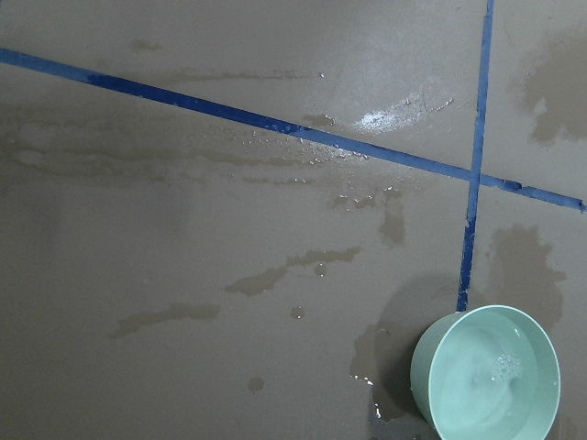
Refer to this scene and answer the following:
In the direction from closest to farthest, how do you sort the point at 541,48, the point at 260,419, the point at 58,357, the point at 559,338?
the point at 58,357
the point at 260,419
the point at 559,338
the point at 541,48

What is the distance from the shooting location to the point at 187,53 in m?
0.322

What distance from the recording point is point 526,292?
38.8 cm

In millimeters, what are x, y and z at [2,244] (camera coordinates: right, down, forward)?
(-190, 14, 277)

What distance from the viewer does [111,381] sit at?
11.30 inches

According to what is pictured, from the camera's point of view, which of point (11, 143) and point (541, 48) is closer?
point (11, 143)

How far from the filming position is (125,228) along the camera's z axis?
29.9 cm

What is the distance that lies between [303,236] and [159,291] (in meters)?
0.114

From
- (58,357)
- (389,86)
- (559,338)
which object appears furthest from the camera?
(559,338)

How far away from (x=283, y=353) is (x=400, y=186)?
16.7 centimetres

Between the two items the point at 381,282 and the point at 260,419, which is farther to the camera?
the point at 381,282

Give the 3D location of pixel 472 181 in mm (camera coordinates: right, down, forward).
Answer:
(161, -37, 383)

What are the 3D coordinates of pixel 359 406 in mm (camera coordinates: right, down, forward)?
(51, 144, 333)

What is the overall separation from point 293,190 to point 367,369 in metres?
0.154

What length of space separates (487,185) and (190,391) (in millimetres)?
305

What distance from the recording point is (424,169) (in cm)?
37.0

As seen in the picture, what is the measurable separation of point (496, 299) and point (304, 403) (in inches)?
7.60

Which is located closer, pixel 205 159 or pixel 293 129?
pixel 205 159

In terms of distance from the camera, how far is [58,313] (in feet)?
0.925

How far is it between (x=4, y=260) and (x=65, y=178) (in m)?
0.066

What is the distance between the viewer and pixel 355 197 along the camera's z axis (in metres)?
0.350

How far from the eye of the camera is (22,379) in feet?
0.894

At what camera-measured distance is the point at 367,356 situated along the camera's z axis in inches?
13.36
